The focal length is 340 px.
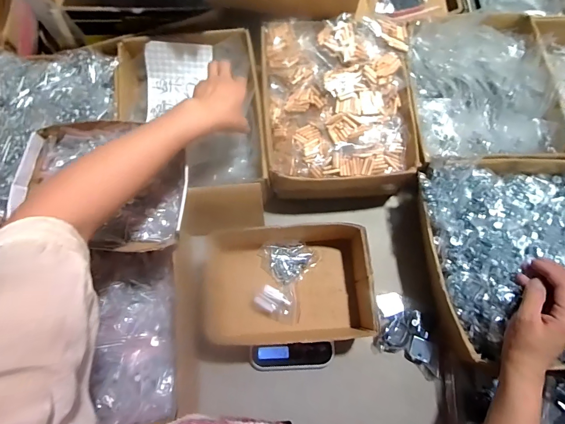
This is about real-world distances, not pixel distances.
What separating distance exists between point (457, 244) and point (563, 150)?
0.277 m

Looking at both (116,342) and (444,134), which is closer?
(116,342)

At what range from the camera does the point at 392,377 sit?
23.44 inches

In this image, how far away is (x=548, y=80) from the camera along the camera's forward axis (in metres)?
0.595

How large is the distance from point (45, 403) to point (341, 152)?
498 mm

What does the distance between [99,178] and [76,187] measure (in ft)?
0.077

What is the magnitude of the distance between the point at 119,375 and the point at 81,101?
0.450m

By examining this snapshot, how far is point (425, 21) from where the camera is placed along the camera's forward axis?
629mm

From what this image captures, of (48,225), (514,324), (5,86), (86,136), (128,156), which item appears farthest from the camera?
(5,86)

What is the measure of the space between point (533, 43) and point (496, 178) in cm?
29.1

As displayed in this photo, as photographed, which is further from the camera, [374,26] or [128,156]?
[374,26]

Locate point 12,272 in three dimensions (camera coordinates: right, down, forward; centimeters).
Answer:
(-20.3, 4.5, 25.2)

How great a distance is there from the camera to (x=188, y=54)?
648 mm

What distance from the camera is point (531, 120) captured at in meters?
0.614

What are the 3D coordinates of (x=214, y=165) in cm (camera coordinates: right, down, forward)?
(-12.7, -8.7, 62.8)

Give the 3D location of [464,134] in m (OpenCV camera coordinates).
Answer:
(0.335, -0.142, 0.620)

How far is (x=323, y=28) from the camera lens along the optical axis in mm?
617

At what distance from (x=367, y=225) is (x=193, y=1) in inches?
22.11

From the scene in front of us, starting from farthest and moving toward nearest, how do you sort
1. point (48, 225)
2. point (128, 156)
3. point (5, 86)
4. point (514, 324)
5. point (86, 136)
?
point (5, 86)
point (86, 136)
point (514, 324)
point (128, 156)
point (48, 225)

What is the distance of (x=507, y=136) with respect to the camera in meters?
0.615

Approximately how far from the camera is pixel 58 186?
32.7 cm

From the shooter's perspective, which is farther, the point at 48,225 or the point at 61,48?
the point at 61,48

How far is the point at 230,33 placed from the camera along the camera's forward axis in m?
0.656
